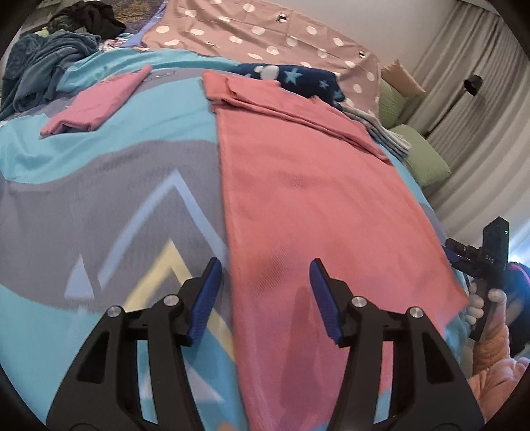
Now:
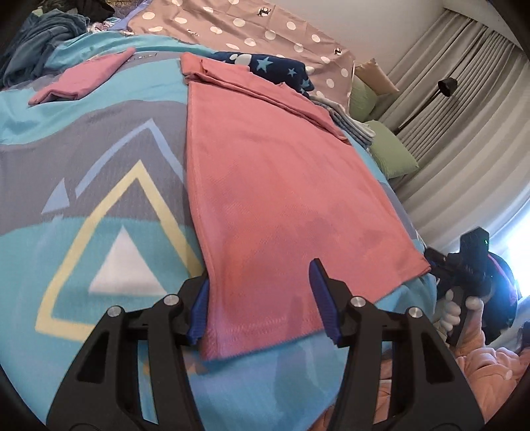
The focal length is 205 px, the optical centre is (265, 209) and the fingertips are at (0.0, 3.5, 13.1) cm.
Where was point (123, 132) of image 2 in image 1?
[145, 190]
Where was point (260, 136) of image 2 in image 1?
[304, 176]
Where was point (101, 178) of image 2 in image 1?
[126, 266]
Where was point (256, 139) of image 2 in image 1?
[301, 183]
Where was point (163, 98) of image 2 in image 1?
[188, 135]
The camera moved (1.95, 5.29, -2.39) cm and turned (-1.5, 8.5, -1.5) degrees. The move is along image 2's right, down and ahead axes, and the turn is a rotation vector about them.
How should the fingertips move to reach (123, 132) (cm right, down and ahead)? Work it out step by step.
Same point in image 1: (145, 190)
Lens distortion: too large to triangulate
Estimated depth ≈ 14.8 cm
Right of the camera ≈ -13.4 cm
Down from the camera ≈ -7.3 cm
From the fingertips = (right, down, depth) - fingertips = (-13.4, -7.3, 14.8) - (0.0, 3.5, 13.1) = (-13.4, -10.8, 1.7) cm
Between the fingers? no
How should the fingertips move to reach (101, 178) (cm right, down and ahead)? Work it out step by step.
Same point in image 1: (126, 266)
Lens distortion: too large to triangulate
Estimated depth ≈ 11.3 cm
Right of the camera ≈ -12.1 cm
Down from the camera ≈ -2.3 cm
From the fingertips = (right, down, depth) - fingertips = (-12.1, -2.3, 11.3) - (0.0, 3.5, 13.1) = (-12.1, -5.8, -1.8) cm
Between the fingers? no
